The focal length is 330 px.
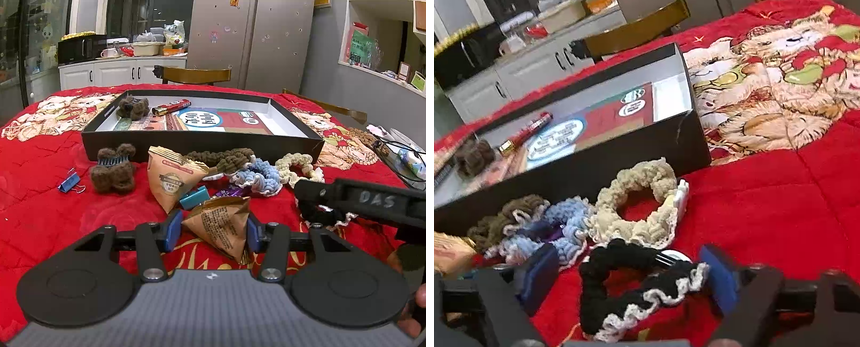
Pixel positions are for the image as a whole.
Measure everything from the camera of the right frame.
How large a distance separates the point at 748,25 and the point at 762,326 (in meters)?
0.485

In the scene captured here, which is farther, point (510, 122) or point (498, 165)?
point (510, 122)

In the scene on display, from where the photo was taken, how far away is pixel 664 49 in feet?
1.276

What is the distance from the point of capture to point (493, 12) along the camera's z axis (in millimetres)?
2108

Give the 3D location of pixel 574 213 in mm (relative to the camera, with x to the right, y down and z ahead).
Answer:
(-48, 27, 219)

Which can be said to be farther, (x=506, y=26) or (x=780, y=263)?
(x=506, y=26)

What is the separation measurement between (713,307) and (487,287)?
96 mm

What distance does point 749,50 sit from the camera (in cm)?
38.3

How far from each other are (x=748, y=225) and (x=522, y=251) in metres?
0.131

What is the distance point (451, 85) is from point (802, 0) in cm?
218.2

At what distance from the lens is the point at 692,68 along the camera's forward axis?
0.402 metres

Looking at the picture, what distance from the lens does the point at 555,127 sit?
15.80 inches

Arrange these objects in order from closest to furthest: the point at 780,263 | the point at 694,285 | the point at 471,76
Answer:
the point at 694,285, the point at 780,263, the point at 471,76

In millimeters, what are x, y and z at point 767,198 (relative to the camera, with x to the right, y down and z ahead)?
(67, 14, 180)

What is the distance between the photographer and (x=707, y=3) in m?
1.285

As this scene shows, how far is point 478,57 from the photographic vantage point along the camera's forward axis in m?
1.830

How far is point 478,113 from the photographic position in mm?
2045

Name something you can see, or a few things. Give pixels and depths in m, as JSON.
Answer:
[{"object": "black scrunchie", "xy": [626, 294], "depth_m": 0.112}]
